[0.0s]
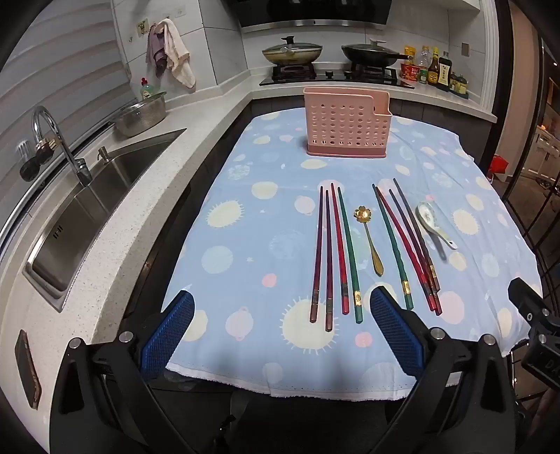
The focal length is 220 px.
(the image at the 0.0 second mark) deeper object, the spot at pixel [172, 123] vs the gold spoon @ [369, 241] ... the spot at pixel [172, 123]
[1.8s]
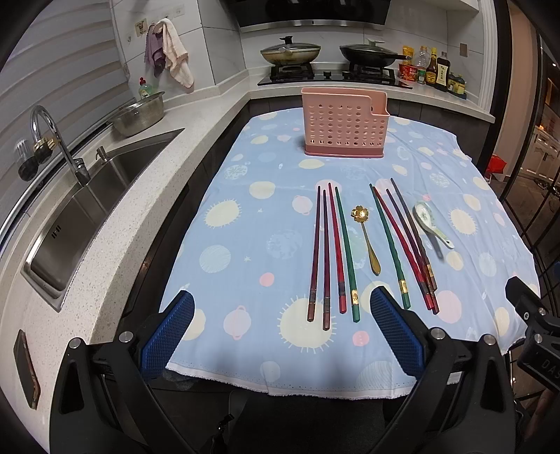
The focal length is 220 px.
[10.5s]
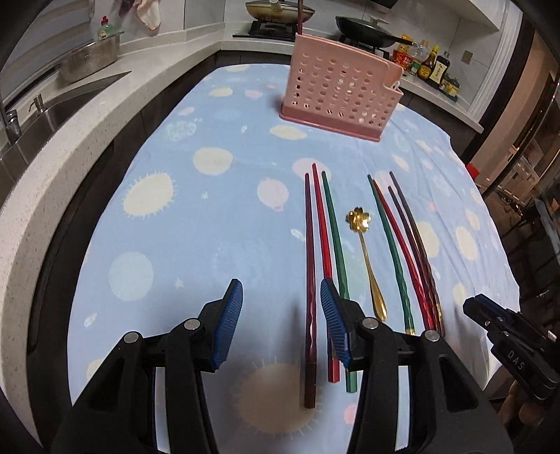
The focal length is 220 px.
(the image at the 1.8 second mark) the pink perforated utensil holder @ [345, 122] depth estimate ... 38.6 centimeters
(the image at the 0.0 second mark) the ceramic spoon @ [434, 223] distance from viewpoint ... 28.8 centimeters
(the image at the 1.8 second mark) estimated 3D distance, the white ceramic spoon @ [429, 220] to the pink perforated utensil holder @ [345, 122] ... 24.8 centimeters
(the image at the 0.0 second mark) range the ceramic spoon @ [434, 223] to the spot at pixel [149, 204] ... 47.3 centimeters
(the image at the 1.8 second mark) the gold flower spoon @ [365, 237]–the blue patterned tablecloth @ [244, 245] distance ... 17.7 centimeters
